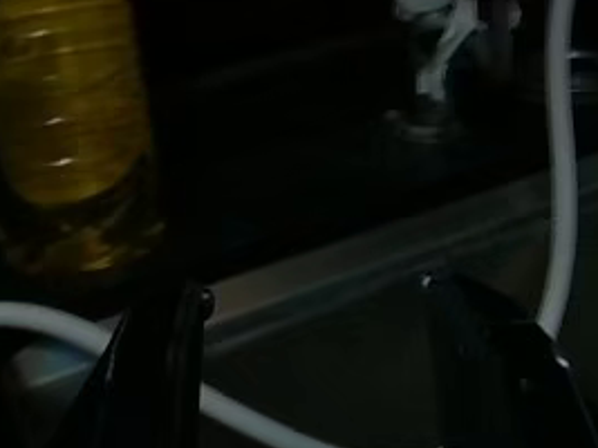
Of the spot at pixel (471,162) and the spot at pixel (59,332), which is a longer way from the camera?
spot at pixel (471,162)
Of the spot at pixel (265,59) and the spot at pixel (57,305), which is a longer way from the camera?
spot at pixel (265,59)
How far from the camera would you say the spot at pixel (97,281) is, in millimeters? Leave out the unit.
446
